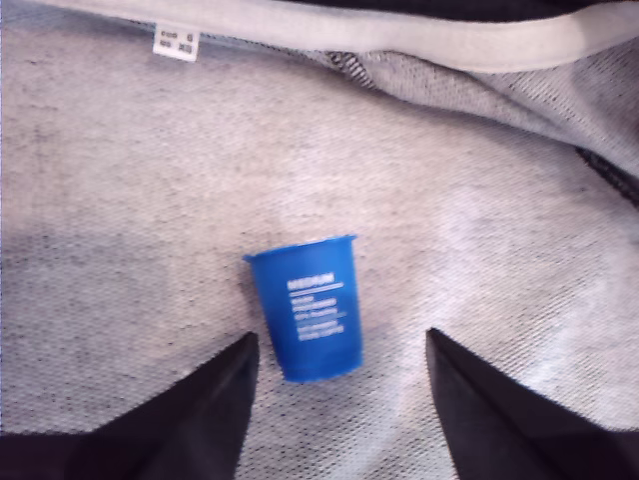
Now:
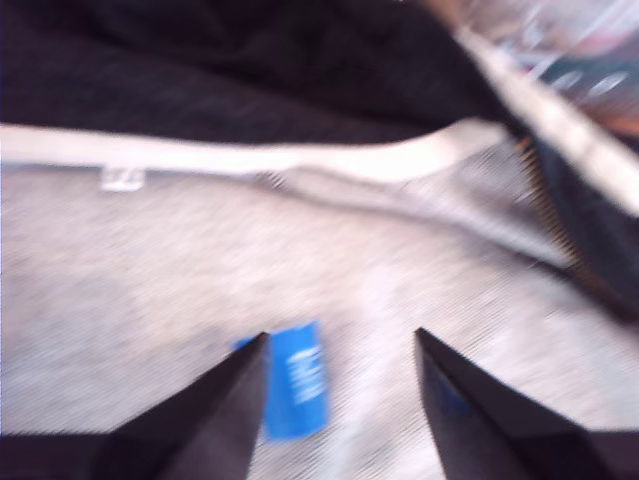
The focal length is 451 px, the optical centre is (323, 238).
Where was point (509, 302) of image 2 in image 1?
[611, 248]
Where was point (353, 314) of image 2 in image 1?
[428, 241]
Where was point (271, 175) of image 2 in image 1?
[350, 59]
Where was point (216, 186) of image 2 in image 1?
[278, 74]
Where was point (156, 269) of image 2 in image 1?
[204, 162]
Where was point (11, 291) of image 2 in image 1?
[36, 167]
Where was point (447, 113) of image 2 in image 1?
out of view
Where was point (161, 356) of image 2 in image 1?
[204, 262]
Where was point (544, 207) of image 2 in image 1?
out of view
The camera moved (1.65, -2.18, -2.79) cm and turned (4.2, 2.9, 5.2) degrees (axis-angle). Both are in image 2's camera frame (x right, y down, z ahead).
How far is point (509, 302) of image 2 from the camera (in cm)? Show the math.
In image 1: (611, 248)
Lens distortion: small
With the camera's turn undone = (611, 248) rotated by (-4.2, -2.9, -5.2) degrees = (582, 256)
Shift in x = 582 - 509 = 73 px
Pixels from centre = 582 - 323 = 259 px
Depth = (focal length * move right - pixels from centre * move ahead) / shift = (451 * 1.65 - 259 * (-2.79)) / 73 = (744.15 - (-722.61)) / 73 = 1466.76 / 73 = 20.1 cm
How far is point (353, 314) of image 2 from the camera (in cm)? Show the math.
In image 1: (428, 241)
Lens distortion: small
With the camera's turn undone = (428, 241) rotated by (-4.2, -2.9, -5.2) degrees = (406, 265)
Shift in x = 406 - 353 = 53 px
Pixels from centre = 406 - 323 = 83 px
Depth = (focal length * move right - pixels from centre * move ahead) / shift = (451 * 1.65 - 83 * (-2.79)) / 53 = (744.15 - (-231.57)) / 53 = 975.72 / 53 = 18.4 cm
